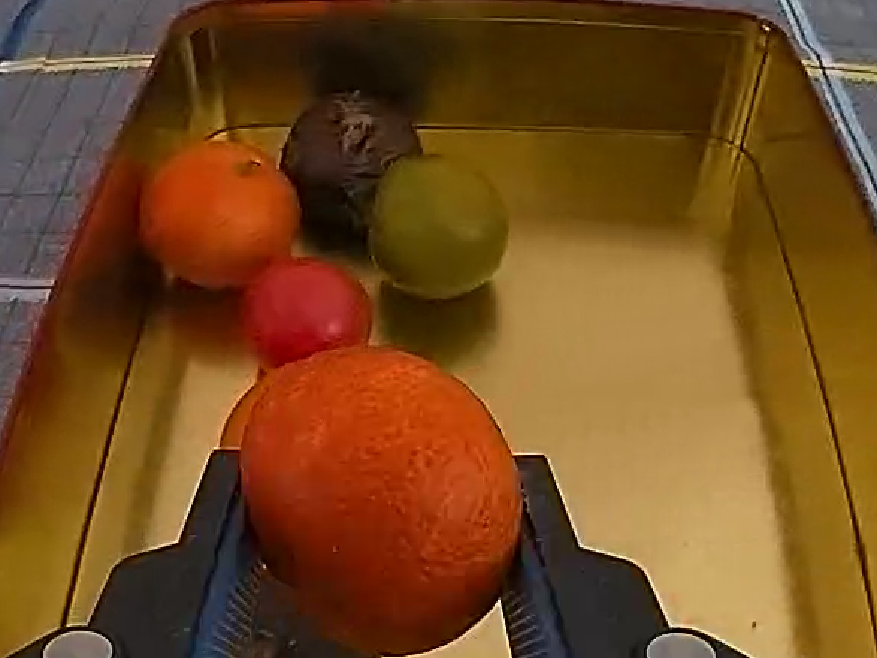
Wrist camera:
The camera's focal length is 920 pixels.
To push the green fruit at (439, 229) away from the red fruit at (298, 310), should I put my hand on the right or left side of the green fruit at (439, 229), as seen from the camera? left
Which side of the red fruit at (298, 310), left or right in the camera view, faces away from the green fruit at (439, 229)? left
